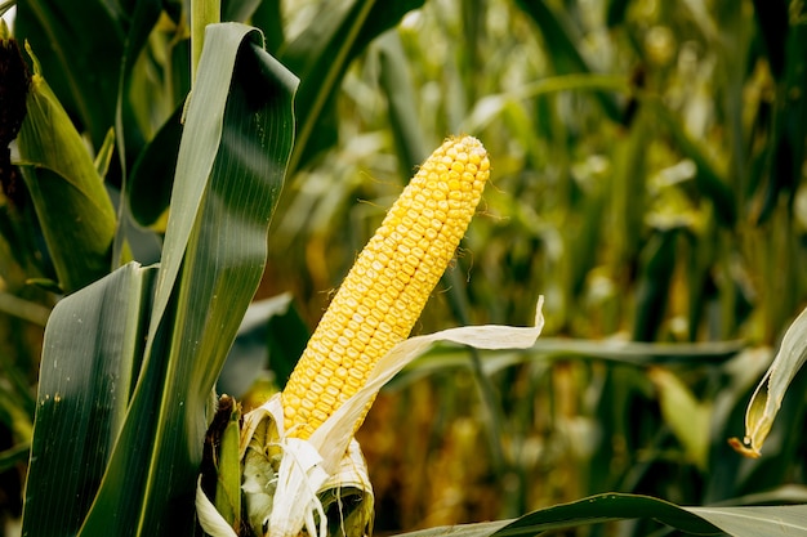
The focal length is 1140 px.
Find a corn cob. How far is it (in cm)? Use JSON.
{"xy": [387, 283], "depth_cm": 57.1}
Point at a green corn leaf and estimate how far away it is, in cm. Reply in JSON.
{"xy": [83, 397], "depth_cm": 54.5}
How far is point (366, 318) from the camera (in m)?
0.575
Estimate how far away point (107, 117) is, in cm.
73.1
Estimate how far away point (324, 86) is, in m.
0.763
